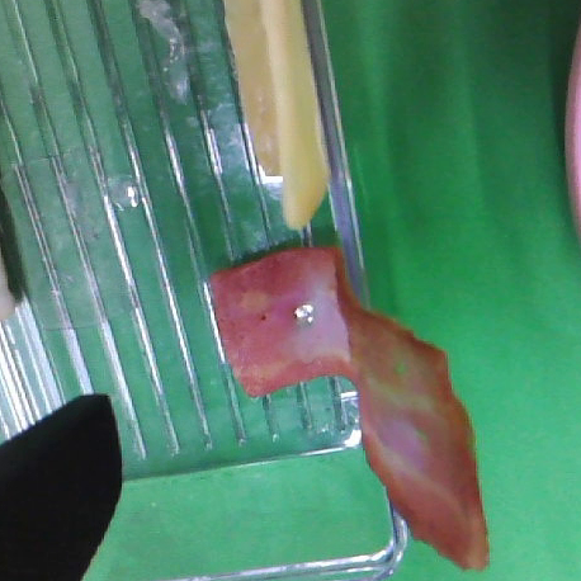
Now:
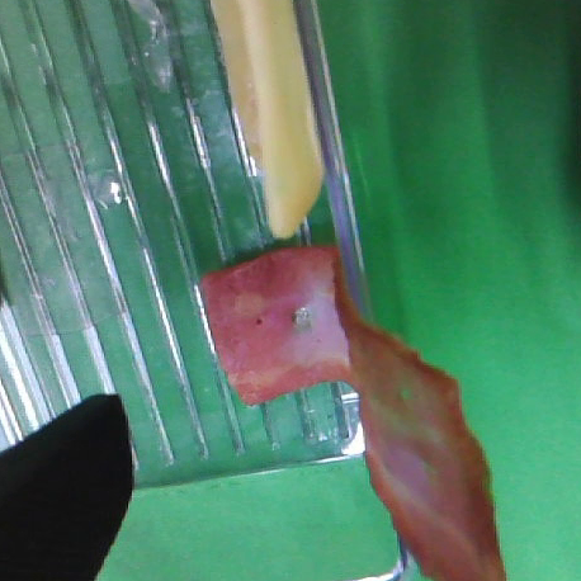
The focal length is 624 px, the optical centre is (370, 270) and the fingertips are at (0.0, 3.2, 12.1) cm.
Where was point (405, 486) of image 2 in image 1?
[398, 455]
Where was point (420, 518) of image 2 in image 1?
[412, 484]
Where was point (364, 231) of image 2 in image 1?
[364, 233]
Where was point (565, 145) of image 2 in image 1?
[548, 157]
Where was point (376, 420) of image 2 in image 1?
[373, 398]
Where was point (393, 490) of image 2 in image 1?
[388, 461]
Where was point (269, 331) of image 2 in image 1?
[273, 327]
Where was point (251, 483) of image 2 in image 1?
[252, 472]
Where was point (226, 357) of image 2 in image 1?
[232, 351]
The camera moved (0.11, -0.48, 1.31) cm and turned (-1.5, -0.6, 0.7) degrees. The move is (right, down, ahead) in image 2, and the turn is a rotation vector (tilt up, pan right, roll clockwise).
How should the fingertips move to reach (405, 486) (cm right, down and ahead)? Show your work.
Match in image 1: (398, 455)
Lens distortion: small
Corrected for the turn = (398, 455) rotated by (1.5, 0.6, -0.7) degrees = (406, 437)
Shift in y = 437 − 486 = -49 px
Pixels from centre = 437 − 270 = 167 px
Depth = (focal length × move down − pixels from centre × move ahead) / shift = (624 × (-0.48) − 167 × 1.31) / (-49) = (-299.52 − 218.77) / (-49) = -518.29 / (-49) = 10.6 cm
Right of the camera = (x − centre x) × depth / focal length = (405 − 370) × 10.6 / 624 = 0.6 cm
Down from the camera = (y − centre y) × depth / focal length = (486 − 270) × 10.6 / 624 = 3.7 cm
From the fingertips = (right, down, depth) − fingertips = (0.6, 3.7, 10.6) − (0.0, 3.2, 12.1) = (0.6, 0.5, -1.5) cm
If I closed now, would that point be between the fingertips? yes
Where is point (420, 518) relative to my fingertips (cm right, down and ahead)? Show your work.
Match in image 1: (412, 484)
Lens distortion: small
Corrected for the turn = (412, 484) rotated by (1.5, 0.6, -0.7) degrees = (421, 465)
Shift in y = 465 − 518 = -53 px
Pixels from centre = 465 − 270 = 195 px
Depth = (focal length × move down − pixels from centre × move ahead) / shift = (624 × (-0.48) − 195 × 1.31) / (-53) = (-299.52 − 255.45) / (-53) = -554.97 / (-53) = 10.5 cm
Right of the camera = (x − centre x) × depth / focal length = (420 − 370) × 10.5 / 624 = 0.8 cm
Down from the camera = (y − centre y) × depth / focal length = (518 − 270) × 10.5 / 624 = 4.2 cm
From the fingertips = (right, down, depth) − fingertips = (0.8, 4.2, 10.5) − (0.0, 3.2, 12.1) = (0.8, 1.0, -1.6) cm
If I closed now, would that point be between the fingertips? yes
